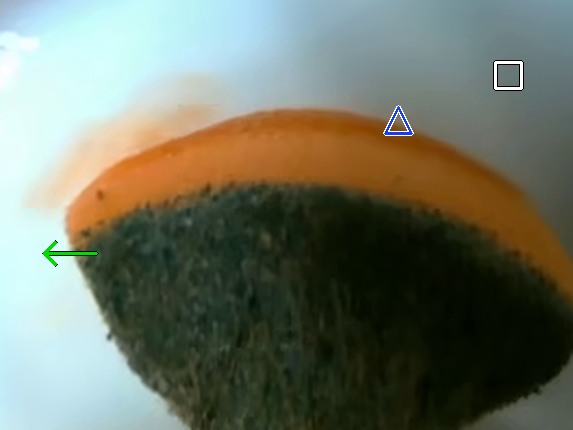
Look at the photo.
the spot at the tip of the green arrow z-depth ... 9.5 cm
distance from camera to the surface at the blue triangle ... 9.5 cm
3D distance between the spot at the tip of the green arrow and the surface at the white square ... 6.7 cm
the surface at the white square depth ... 9.6 cm
